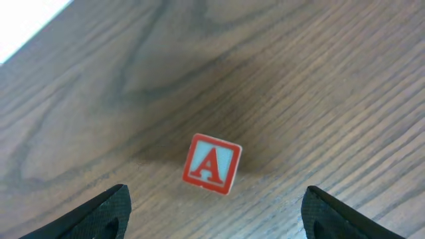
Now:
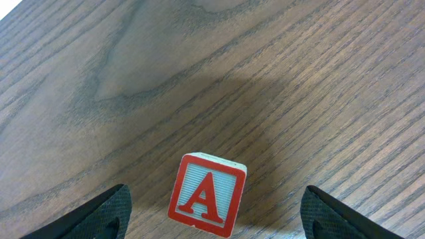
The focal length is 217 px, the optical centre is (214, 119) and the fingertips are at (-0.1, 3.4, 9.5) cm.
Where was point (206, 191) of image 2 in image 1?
[211, 161]
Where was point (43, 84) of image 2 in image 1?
[78, 81]
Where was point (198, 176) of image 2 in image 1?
[205, 151]
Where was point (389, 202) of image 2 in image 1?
[350, 175]
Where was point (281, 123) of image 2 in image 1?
[269, 114]
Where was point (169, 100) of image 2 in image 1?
[181, 94]
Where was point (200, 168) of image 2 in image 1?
[206, 144]
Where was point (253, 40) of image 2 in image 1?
[250, 47]
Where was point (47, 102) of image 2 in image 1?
[81, 95]
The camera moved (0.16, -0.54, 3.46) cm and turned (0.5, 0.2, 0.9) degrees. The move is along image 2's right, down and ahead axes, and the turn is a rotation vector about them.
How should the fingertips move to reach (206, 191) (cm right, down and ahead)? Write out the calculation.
Match in image 1: (211, 161)
Lens distortion: small
Corrected for the turn = (211, 161) rotated by (-0.5, -0.2, -0.9) degrees = (211, 163)
Disparity in y = 163 - 191 = -28 px
Pixels from centre = 163 - 119 = 44 px
Depth = (focal length * move down - pixels from centre * move ahead) / disparity = (217 * (-0.54) - 44 * 3.46) / (-28) = (-117.18 - 152.24) / (-28) = -269.42 / (-28) = 9.6 cm
Right of the camera = (x - centre x) * depth / focal length = (206 - 214) * 9.6 / 217 = -0.4 cm
Down from the camera = (y - centre y) * depth / focal length = (191 - 119) * 9.6 / 217 = 3.2 cm
From the fingertips = (right, down, depth) - fingertips = (-0.4, 3.2, 9.6) - (-0.1, 3.4, 9.5) = (-0.3, -0.2, 0.1) cm
Between the fingers? yes
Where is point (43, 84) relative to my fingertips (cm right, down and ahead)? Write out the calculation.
Match in image 1: (78, 81)
Lens distortion: small
Corrected for the turn = (78, 81) rotated by (-0.5, -0.2, -0.9) degrees = (77, 85)
Disparity in x = 77 - 43 = 34 px
Pixels from centre = 77 - 214 = -137 px
Depth = (focal length * move right - pixels from centre * move ahead) / disparity = (217 * 0.16 - (-137) * 3.46) / 34 = (34.72 - (-474.02)) / 34 = 508.74 / 34 = 15.0 cm
Right of the camera: about -12.0 cm
Down from the camera: about -2.5 cm
From the fingertips = (right, down, depth) - fingertips = (-12.0, -2.5, 15.0) - (-0.1, 3.4, 9.5) = (-11.9, -5.9, 5.5) cm
Between the fingers? no
